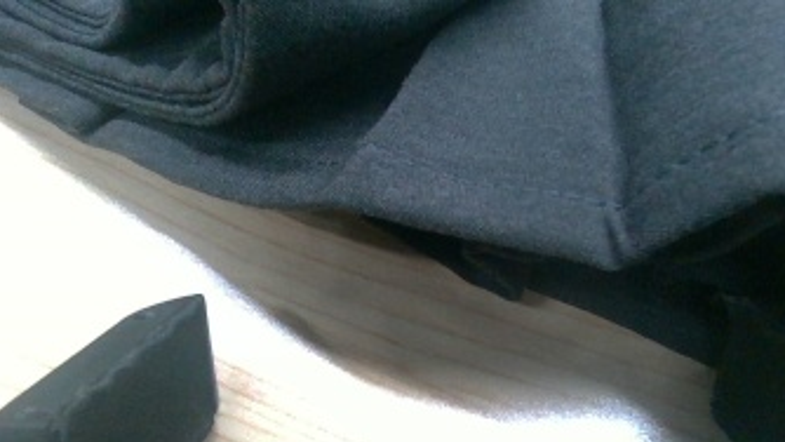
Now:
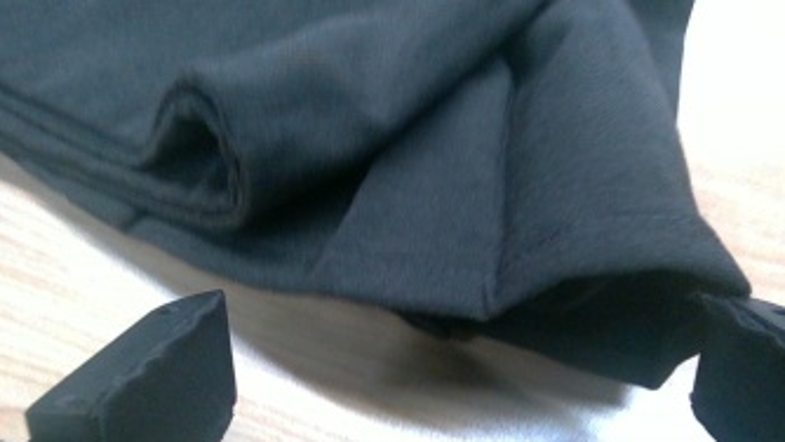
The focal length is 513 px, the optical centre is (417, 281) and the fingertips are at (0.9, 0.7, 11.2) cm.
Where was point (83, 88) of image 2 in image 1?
out of view
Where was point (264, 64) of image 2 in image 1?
out of view
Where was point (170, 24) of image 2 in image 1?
out of view
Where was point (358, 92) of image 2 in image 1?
out of view
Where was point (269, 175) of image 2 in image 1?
[281, 45]
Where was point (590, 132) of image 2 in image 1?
[778, 0]
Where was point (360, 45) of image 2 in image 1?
out of view
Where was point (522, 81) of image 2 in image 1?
out of view
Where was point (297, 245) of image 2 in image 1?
[317, 145]
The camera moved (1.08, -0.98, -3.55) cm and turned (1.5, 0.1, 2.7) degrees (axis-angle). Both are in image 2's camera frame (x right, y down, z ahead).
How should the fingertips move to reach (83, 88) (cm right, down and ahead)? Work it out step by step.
Same point in image 1: out of view, so can't triangulate
Depth ≈ 15.6 cm
Right of the camera ≈ -10.3 cm
Down from the camera ≈ -6.0 cm
Offset = (right, down, depth) - fingertips = (-10.3, -6.0, 15.6) - (0.9, 0.7, 11.2) = (-11.2, -6.7, 4.4) cm
Between the fingers? no
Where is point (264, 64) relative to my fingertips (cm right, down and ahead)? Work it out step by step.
Same point in image 1: out of view, so can't triangulate
Depth ≈ 10.1 cm
Right of the camera = (x - centre x) × depth / focal length = (264 - 417) × 10.1 / 513 = -3.0 cm
Down from the camera = (y - centre y) × depth / focal length = (64 - 281) × 10.1 / 513 = -4.3 cm
Offset = (right, down, depth) - fingertips = (-3.0, -4.3, 10.1) - (0.9, 0.7, 11.2) = (-3.9, -5.0, -1.1) cm
Between the fingers? no
